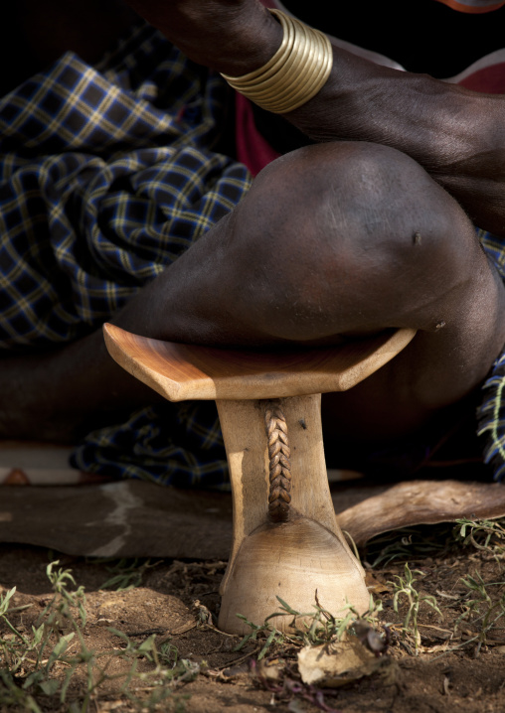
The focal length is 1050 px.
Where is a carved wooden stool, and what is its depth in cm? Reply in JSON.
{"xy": [271, 462], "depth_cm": 61.1}
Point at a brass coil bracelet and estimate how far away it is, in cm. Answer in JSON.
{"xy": [288, 69], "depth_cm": 60.2}
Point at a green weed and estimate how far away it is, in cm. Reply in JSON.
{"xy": [412, 603], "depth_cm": 61.2}
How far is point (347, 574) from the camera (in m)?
0.627
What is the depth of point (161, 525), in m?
0.773
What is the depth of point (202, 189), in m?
0.809
